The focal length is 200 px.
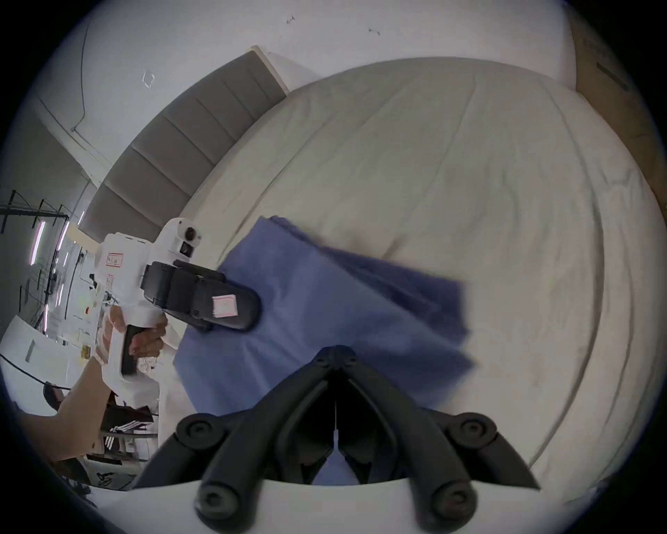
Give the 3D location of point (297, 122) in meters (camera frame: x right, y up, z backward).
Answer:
(-0.096, 0.387, -0.431)

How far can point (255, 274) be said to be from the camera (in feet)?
0.573

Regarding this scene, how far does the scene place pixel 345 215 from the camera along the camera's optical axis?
215 millimetres

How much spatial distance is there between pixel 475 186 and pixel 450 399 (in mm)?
200

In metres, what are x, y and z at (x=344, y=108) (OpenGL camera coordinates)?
(0.026, 0.362, -0.357)

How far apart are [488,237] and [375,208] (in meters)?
0.119

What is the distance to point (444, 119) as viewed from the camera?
22.1 centimetres

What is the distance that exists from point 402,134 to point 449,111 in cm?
11.5

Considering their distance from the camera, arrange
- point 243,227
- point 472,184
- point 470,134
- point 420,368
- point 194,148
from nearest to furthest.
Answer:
point 420,368 < point 472,184 < point 470,134 < point 243,227 < point 194,148

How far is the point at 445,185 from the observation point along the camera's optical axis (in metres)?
0.178

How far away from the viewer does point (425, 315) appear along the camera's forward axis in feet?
0.424

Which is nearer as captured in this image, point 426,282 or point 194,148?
point 426,282

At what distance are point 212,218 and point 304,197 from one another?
0.853ft

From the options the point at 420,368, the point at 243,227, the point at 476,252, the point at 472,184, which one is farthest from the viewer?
the point at 243,227

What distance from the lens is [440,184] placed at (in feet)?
0.592

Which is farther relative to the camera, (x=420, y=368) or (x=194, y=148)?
(x=194, y=148)

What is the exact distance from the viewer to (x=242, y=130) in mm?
691

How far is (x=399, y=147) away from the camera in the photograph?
229mm

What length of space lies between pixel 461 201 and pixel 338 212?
136mm

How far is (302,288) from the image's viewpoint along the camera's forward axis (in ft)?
0.501

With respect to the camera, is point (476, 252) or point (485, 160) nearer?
point (476, 252)

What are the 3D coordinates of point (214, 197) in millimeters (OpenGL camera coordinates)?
(-315, 186, -442)

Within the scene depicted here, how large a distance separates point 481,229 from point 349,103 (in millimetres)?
428
